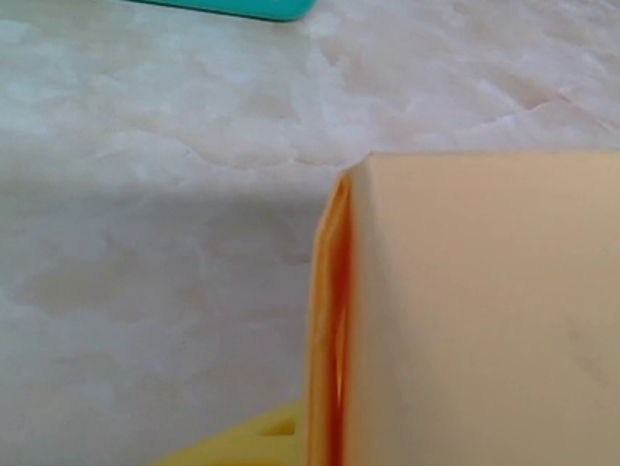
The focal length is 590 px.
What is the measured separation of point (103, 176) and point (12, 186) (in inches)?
1.03

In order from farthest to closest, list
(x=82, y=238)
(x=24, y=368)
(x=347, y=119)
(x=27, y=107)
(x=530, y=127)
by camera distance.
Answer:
(x=530, y=127)
(x=347, y=119)
(x=27, y=107)
(x=82, y=238)
(x=24, y=368)

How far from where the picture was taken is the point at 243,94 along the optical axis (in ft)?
0.759

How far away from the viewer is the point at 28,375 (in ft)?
0.490

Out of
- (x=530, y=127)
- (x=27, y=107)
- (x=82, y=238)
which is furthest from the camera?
(x=530, y=127)

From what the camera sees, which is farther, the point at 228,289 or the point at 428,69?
the point at 428,69

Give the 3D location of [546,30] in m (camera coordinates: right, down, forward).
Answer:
(0.135, -0.116, 0.324)

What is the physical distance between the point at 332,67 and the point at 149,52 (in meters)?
0.077

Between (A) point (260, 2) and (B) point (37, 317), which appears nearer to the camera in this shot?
(B) point (37, 317)

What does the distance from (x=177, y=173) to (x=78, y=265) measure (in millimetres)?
47

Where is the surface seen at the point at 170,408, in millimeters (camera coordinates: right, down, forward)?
(-35, 45, 152)

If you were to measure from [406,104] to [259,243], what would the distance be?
0.103 meters

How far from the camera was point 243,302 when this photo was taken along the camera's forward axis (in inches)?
6.88

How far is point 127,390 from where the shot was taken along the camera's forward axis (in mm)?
152

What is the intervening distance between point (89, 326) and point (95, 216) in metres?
0.038

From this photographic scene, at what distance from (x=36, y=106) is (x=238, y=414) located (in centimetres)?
12.8

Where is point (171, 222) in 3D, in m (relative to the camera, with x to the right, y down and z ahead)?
(-0.043, -0.003, 0.187)

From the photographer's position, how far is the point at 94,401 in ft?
0.489

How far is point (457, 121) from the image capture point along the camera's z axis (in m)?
0.253

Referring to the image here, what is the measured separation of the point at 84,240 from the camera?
0.176m

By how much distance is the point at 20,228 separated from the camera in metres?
0.174

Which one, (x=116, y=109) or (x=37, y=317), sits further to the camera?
(x=116, y=109)

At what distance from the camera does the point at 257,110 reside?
228mm
